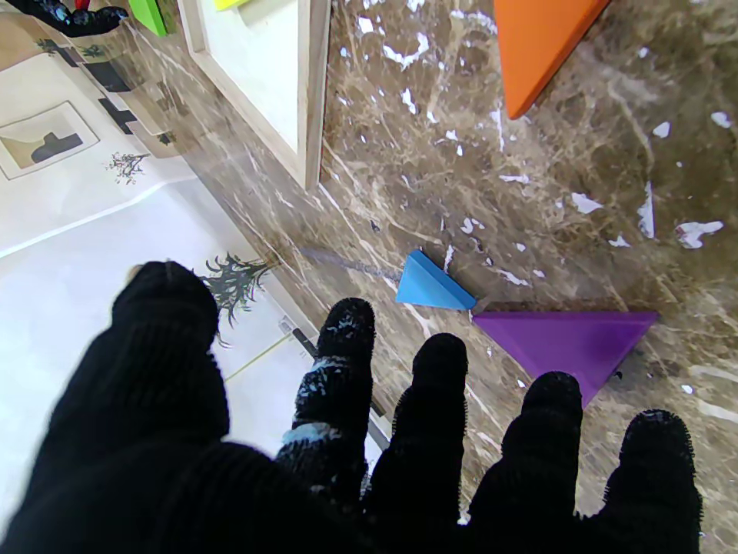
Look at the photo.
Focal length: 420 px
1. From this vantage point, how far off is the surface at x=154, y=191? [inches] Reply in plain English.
Looks like 22.1 inches.
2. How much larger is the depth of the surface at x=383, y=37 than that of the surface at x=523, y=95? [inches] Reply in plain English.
Close to 1.8 inches.
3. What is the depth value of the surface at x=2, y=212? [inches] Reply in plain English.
Roughly 20.2 inches.
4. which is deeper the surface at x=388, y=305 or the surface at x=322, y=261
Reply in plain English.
The surface at x=322, y=261.
